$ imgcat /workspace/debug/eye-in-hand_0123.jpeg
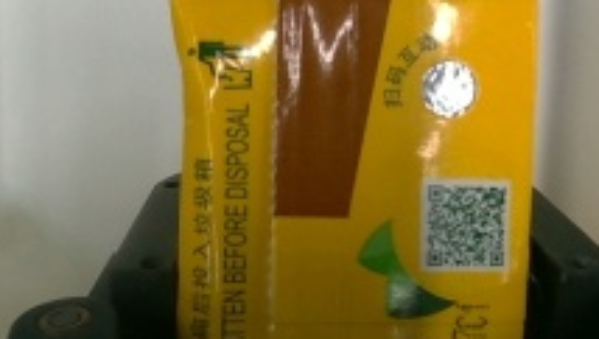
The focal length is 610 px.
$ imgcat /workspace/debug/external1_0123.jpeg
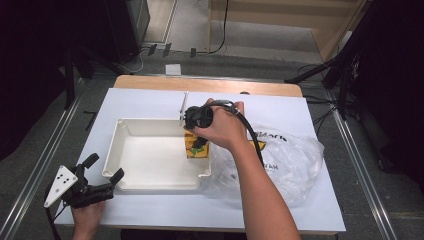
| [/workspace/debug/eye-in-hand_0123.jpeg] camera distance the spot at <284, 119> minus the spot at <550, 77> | -11.0cm |
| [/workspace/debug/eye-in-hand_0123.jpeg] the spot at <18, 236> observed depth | 18.5cm |
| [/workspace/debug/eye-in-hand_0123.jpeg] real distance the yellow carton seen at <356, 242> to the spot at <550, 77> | 13.3cm |
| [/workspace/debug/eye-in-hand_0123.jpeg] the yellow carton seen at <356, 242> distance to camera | 7.1cm |
